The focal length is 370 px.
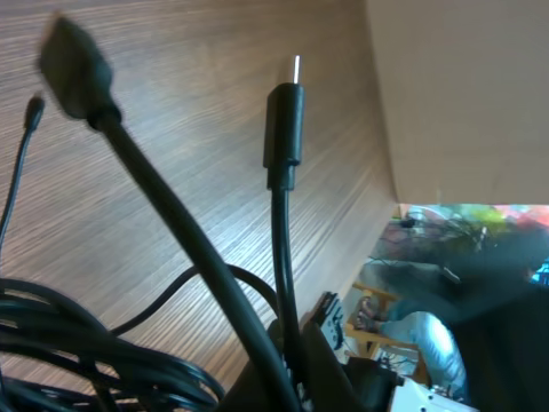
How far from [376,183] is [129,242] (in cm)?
59.5

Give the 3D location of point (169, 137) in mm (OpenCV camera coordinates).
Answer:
(-106, -69, 385)

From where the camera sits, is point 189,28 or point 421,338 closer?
point 189,28

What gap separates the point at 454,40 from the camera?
687mm

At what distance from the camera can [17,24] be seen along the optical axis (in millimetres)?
278

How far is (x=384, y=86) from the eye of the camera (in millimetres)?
803

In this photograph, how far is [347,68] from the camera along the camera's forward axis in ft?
2.245

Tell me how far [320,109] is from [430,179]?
1.265 ft

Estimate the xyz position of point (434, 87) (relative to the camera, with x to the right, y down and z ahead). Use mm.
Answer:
(331, -246, 748)

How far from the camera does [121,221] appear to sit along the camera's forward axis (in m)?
0.347

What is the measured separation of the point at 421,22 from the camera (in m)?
0.704

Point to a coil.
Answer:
(46, 343)

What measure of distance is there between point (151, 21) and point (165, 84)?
5.8cm

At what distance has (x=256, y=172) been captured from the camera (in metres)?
0.492

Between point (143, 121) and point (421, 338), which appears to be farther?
point (421, 338)

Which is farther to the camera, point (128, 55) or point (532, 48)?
point (532, 48)

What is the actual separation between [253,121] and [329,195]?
225 mm

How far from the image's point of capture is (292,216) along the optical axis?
56.1cm
